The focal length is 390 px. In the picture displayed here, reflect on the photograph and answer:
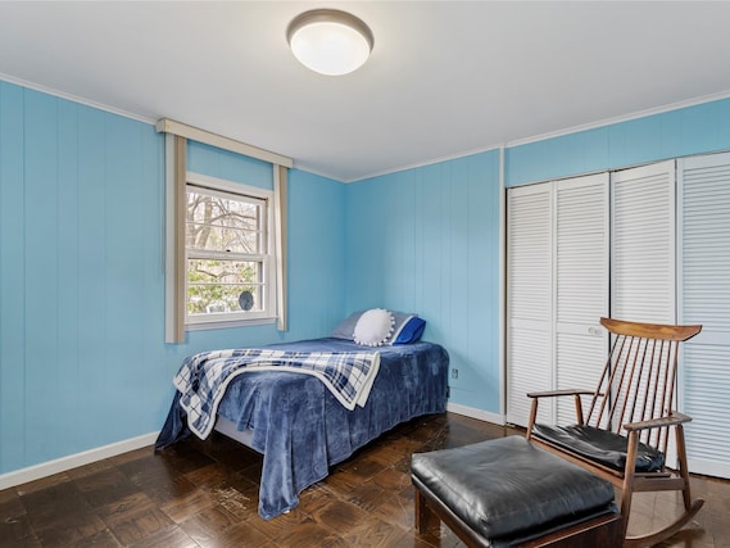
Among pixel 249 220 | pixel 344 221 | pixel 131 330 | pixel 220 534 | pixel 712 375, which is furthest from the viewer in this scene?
pixel 344 221

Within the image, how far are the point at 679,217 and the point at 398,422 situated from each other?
8.00 feet

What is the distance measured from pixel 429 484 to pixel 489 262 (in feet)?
7.12

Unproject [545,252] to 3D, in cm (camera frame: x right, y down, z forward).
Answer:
(147, -18, 313)

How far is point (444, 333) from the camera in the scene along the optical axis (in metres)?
3.69

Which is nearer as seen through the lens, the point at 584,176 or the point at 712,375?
the point at 712,375

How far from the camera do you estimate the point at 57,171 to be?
2.52 metres

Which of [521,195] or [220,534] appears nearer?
[220,534]

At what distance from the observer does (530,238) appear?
3216mm

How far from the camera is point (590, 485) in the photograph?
1.51 meters

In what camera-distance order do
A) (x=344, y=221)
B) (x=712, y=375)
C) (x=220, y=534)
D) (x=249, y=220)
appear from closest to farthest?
1. (x=220, y=534)
2. (x=712, y=375)
3. (x=249, y=220)
4. (x=344, y=221)

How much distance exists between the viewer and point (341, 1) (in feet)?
5.47

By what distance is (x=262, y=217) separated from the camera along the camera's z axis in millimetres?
3784

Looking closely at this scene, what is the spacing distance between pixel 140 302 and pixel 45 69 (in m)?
1.50

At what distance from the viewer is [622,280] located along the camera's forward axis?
2750 mm

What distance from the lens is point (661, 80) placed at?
2.26m

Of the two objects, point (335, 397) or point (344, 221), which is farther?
point (344, 221)

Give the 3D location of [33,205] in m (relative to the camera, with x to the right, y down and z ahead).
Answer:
(-2.02, -0.42, 2.43)

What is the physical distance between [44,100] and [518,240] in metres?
3.49

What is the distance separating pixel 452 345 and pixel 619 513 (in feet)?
6.98

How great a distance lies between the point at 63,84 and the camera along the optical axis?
241 cm

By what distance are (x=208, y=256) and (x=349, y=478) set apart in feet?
6.86

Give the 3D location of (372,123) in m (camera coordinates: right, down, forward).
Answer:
(0.06, -1.14, 2.96)
